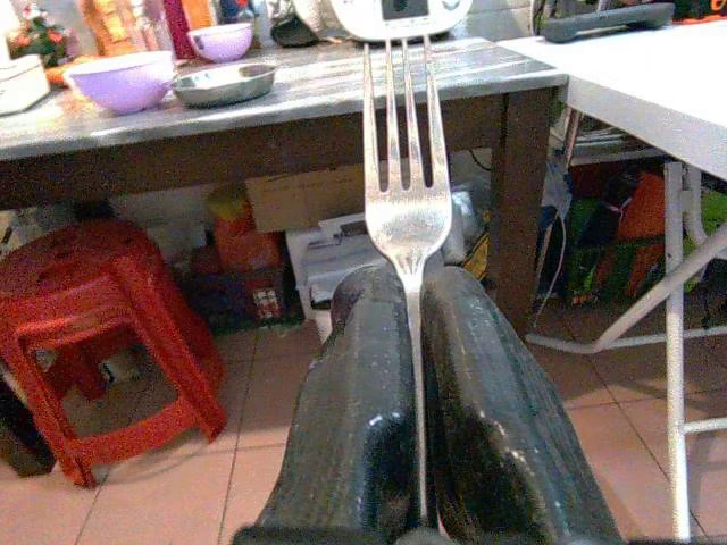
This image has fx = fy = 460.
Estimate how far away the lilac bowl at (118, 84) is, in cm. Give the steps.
Actual span ≈ 12.5 cm
Edges: (80, 91), (173, 76)
Span in the image = √((173 - 80)² + (91 - 76)²) = 94 px
Distance = focal length · actual span / span in the image = 460 · 12.5 / 94 = 61.2 cm
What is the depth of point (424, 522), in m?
0.066
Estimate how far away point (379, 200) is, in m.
0.120
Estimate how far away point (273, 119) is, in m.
0.578
